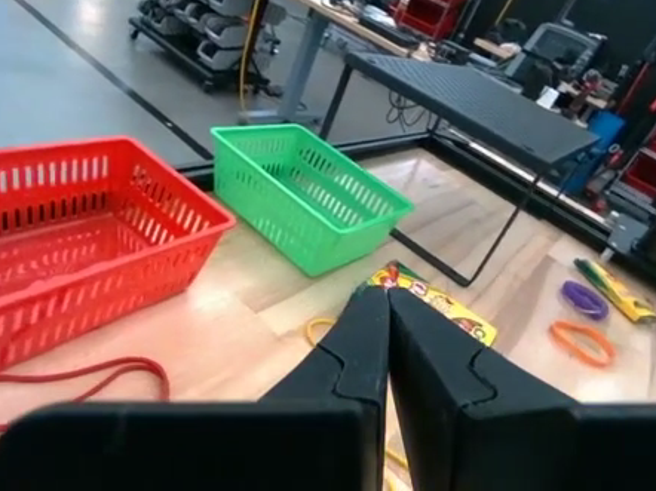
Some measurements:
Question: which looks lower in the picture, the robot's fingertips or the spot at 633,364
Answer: The spot at 633,364.

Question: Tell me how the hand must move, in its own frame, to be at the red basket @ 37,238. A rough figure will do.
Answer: Left by 20 centimetres, then down by 5 centimetres, then forward by 18 centimetres.

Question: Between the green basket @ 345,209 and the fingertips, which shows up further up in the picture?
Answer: The green basket @ 345,209.

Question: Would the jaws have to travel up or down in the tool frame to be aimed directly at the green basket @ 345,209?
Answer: Down.

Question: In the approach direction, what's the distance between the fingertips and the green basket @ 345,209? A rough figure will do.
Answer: 33 centimetres.

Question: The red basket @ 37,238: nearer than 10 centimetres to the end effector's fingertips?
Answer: No.

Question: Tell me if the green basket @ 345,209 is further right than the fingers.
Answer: No.

